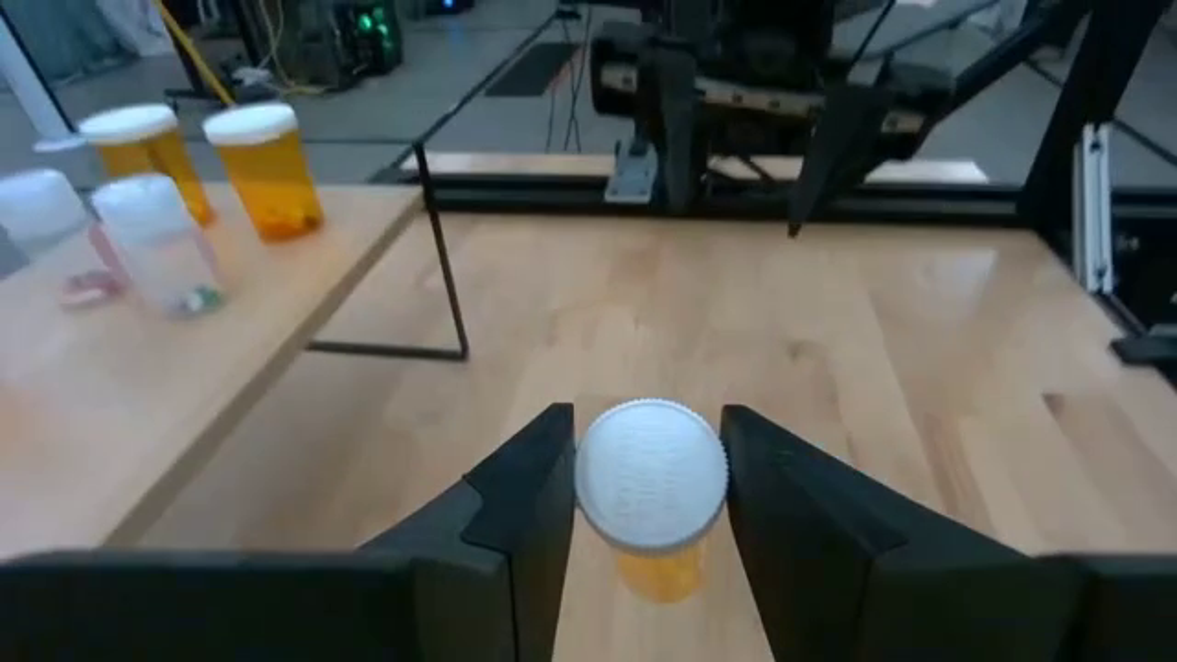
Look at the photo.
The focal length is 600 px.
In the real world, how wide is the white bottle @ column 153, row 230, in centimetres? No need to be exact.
About 4 cm
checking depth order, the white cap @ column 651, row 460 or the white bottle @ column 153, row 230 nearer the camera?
The white cap
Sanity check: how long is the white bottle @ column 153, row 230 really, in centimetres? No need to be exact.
About 6 cm
